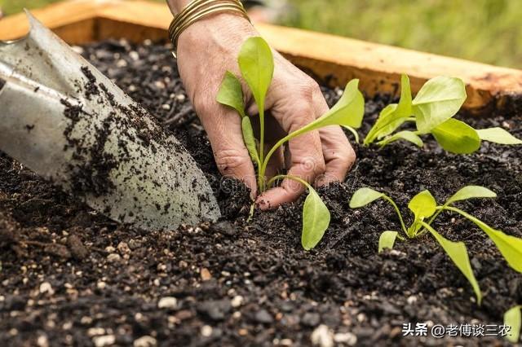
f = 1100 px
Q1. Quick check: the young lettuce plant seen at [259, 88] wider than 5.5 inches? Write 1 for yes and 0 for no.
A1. 0

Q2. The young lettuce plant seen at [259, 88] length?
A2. 6.4 inches

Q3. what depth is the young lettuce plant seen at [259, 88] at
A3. 35.9 inches

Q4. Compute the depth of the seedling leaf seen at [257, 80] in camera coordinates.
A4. 35.6 inches

